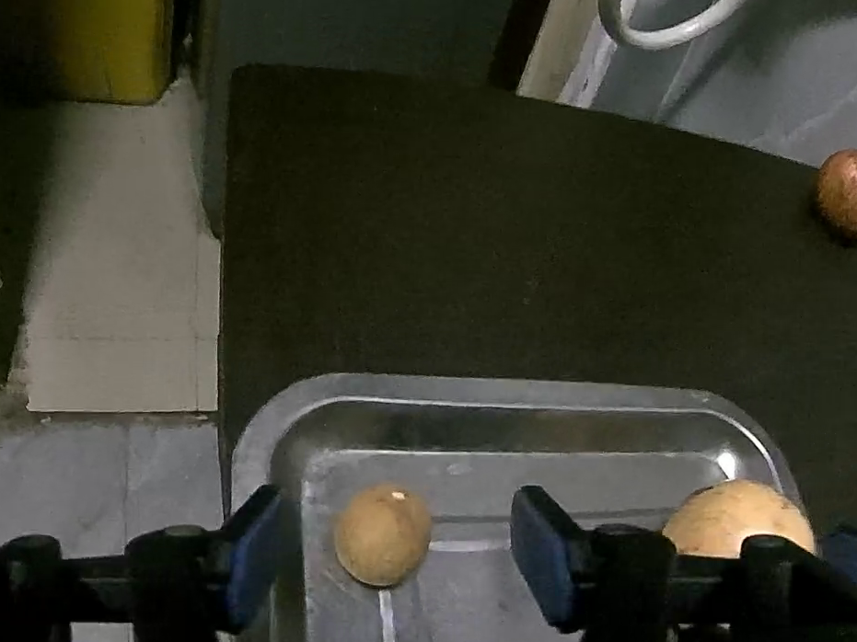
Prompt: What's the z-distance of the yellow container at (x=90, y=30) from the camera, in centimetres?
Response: Roughly 133.0 cm from the viewpoint.

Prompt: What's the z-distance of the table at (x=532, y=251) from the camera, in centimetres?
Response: Roughly 30.7 cm from the viewpoint.

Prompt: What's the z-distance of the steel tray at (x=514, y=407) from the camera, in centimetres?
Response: Roughly 22.8 cm from the viewpoint.

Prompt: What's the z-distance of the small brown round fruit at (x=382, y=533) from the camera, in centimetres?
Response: Roughly 17.7 cm from the viewpoint.

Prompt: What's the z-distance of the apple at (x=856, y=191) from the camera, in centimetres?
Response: Roughly 37.7 cm from the viewpoint.

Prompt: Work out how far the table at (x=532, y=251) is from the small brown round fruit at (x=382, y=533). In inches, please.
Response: Straight line: 6.7 in.

